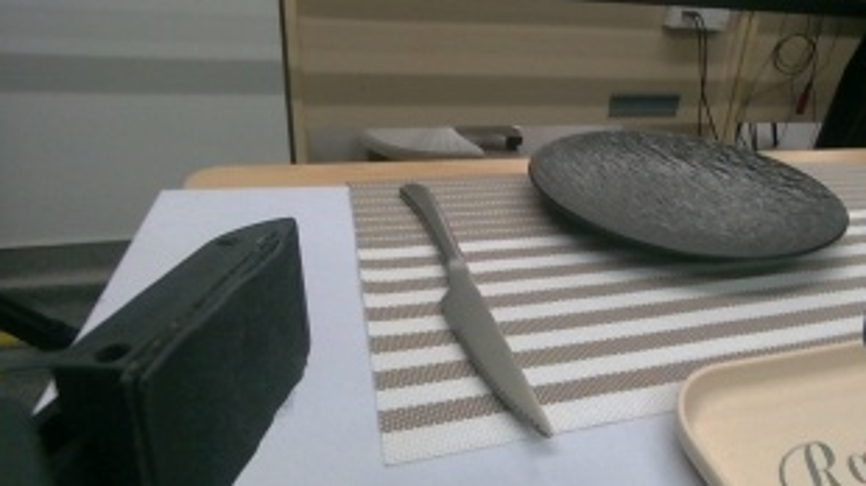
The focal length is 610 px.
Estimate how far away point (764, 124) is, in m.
1.815
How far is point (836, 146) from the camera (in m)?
1.523
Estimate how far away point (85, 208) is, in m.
1.298
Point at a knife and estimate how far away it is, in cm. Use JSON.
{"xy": [462, 305], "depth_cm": 28.8}
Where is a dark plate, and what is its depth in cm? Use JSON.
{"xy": [696, 196], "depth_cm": 42.2}
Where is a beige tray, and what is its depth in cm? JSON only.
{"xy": [825, 462], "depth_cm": 21.9}
